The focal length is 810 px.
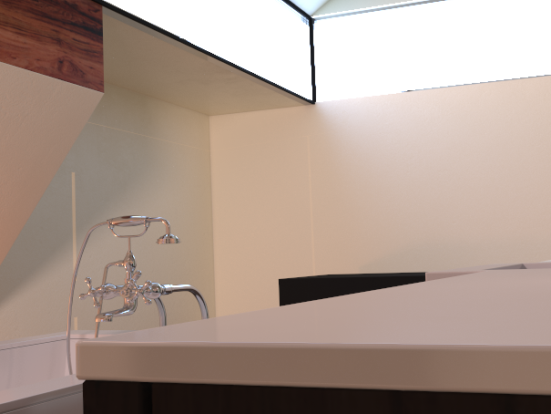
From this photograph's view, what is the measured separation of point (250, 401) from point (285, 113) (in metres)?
5.36

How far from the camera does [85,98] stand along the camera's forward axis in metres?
3.12

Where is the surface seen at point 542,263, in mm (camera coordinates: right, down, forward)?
(500, 105, 1511)

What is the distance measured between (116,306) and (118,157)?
33.8 inches

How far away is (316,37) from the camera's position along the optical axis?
554cm

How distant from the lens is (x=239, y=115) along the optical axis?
18.6 ft

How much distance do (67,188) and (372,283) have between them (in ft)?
5.41

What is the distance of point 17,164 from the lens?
304cm

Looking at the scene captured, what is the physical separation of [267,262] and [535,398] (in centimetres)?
534

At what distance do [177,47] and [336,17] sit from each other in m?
1.87

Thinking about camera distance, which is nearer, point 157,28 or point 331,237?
point 157,28

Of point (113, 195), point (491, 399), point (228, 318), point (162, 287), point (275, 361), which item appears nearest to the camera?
point (491, 399)

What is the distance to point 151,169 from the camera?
499 cm

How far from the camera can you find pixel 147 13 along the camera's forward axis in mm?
3636

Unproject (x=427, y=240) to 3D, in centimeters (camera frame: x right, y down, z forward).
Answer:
(96, 21, 509)

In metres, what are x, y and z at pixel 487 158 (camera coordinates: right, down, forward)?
(1.31, -0.30, 4.97)

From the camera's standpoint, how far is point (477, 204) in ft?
16.3

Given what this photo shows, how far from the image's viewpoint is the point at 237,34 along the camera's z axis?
14.8 ft

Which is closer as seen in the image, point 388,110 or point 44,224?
point 44,224

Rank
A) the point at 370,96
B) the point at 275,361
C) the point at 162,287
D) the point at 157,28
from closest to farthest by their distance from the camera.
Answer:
the point at 275,361 < the point at 162,287 < the point at 157,28 < the point at 370,96

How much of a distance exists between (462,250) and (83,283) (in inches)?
90.4

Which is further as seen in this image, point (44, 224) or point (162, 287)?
point (44, 224)

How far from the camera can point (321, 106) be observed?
5.43 meters
